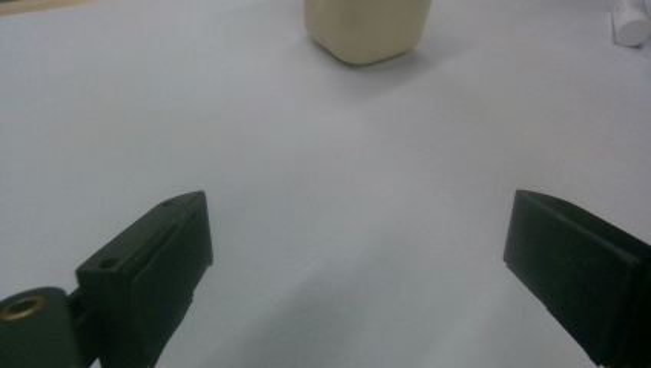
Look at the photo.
A string stretched from pixel [604, 321] to pixel [585, 233] would measure 1.7 centimeters.
Between pixel [244, 250] and pixel [585, 233], the one closer to the camera is pixel [585, 233].
In this image, the depth of pixel [604, 321] is roughly 6.5 centimeters.
From the camera's viewpoint, the closer of pixel [247, 220] and pixel [298, 45] is pixel [247, 220].
As the crow flies, pixel [373, 200] to pixel [100, 221] is 13.7 centimeters.
The distance separating pixel [298, 45] and pixel [247, 220] is roughly 17.8 centimeters.
